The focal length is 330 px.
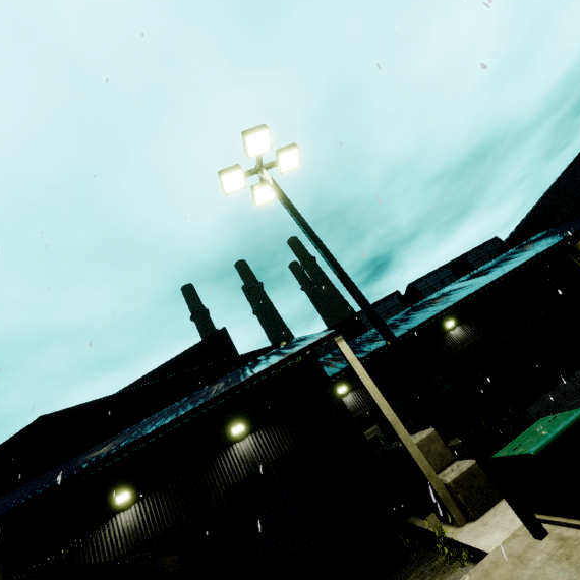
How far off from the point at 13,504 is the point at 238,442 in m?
7.48

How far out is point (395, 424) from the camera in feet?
29.0

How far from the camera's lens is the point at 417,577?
8105 mm

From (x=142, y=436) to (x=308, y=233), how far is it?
6870 mm

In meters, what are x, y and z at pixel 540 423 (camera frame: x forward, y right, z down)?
(5.87, 4.60, 2.45)

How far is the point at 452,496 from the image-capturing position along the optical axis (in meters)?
7.97

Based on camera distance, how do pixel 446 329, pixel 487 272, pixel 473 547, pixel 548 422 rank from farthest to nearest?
pixel 446 329 > pixel 487 272 > pixel 473 547 > pixel 548 422

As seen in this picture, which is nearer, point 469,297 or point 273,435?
point 273,435

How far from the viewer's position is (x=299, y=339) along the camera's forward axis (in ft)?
47.1

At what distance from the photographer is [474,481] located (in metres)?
7.89

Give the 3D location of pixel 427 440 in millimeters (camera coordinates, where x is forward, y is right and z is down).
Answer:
(9290, 3970, 4317)

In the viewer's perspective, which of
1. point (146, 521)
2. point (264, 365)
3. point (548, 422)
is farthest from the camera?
point (146, 521)

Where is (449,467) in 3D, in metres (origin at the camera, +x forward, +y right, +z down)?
(8.61, 4.25, 4.73)

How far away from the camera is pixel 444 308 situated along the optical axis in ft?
56.4

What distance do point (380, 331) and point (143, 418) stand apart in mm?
12700

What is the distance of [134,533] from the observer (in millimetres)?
12744

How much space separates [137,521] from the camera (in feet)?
42.4

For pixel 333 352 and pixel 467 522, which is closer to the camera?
pixel 467 522

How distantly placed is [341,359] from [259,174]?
11.9m

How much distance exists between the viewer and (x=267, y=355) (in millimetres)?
14842

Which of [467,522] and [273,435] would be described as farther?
[273,435]

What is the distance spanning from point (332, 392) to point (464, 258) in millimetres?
21670

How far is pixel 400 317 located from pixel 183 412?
16064 mm
